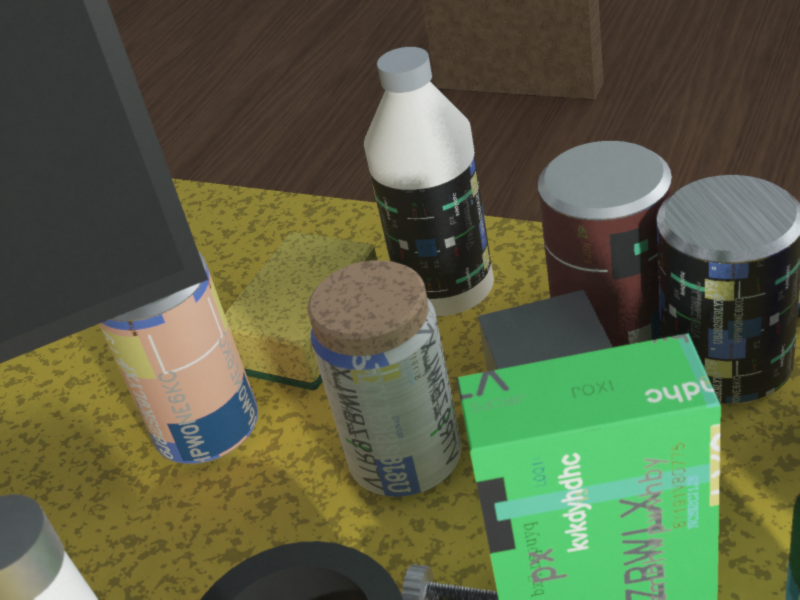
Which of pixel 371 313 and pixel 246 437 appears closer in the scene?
pixel 371 313

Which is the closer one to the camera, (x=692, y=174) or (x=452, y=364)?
(x=452, y=364)

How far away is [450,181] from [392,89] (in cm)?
6.5

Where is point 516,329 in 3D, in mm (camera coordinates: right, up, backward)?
(64, -16, -612)

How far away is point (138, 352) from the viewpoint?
1.969 ft

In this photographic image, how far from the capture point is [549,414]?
0.39m

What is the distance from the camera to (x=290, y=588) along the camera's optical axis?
541 millimetres

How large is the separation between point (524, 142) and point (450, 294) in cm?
149.3

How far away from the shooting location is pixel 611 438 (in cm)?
38.8

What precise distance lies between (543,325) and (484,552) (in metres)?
0.13

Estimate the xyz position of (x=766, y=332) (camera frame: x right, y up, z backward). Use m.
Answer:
(0.193, -0.017, -0.588)

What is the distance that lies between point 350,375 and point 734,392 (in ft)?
0.71

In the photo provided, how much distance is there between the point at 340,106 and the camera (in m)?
2.39

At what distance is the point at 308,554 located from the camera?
1.759 feet

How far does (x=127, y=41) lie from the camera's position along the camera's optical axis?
9.281 ft

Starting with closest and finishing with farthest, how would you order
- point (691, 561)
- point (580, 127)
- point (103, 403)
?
1. point (691, 561)
2. point (103, 403)
3. point (580, 127)

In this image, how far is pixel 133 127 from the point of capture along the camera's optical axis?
0.49 metres
